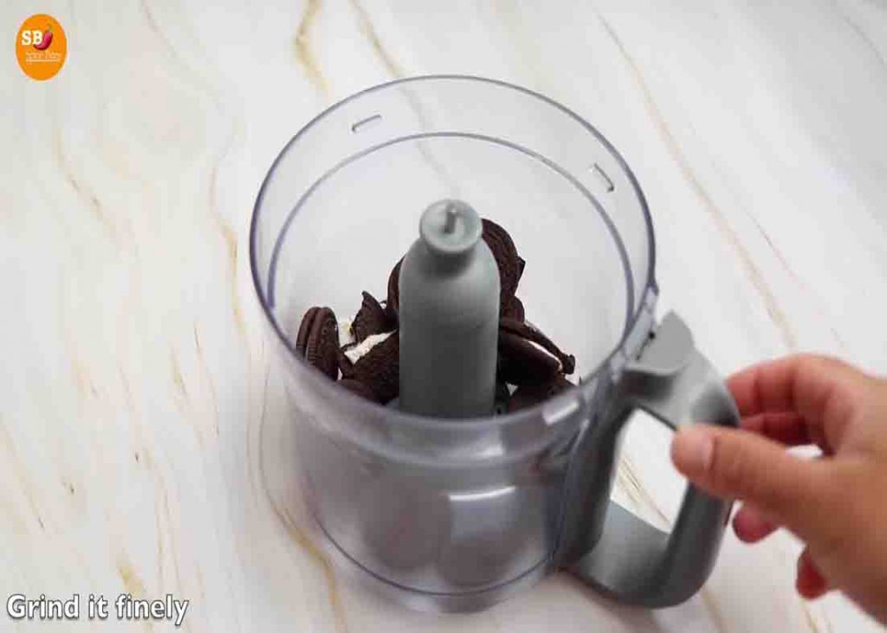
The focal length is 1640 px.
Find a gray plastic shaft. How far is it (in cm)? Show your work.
Pixel: (449, 317)
Edge pixels: (447, 416), (450, 199)
Span in pixels = sqrt((450 - 447)^2 + (416 - 199)^2) = 217 px
Physical span: about 8.9 cm
Depth = focal length * physical span / span in pixels = 1640 * 8.9 / 217 = 67.3 cm
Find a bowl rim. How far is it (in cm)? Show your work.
Pixel: (437, 421)
Edge pixels: (253, 287), (654, 272)
Span in pixels = sqrt((654 - 253)^2 + (287 - 272)^2) = 401 px
Physical span: about 15.8 cm
Depth = focal length * physical span / span in pixels = 1640 * 15.8 / 401 = 64.6 cm
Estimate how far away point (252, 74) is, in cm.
89.5
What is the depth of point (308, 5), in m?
0.926
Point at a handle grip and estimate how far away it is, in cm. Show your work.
Pixel: (701, 515)
Edge pixels: (648, 605), (682, 321)
Span in pixels = sqrt((682 - 648)^2 + (605 - 321)^2) = 286 px
Physical span: about 11.6 cm
Depth = focal length * physical span / span in pixels = 1640 * 11.6 / 286 = 66.5 cm
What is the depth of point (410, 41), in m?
0.911
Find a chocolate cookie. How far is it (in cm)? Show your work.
Pixel: (503, 257)
Edge pixels: (491, 220), (514, 295)
Span in pixels = sqrt((514 - 491)^2 + (295 - 220)^2) = 78 px
Physical span: about 3.6 cm
Depth = focal length * physical span / span in pixels = 1640 * 3.6 / 78 = 75.7 cm
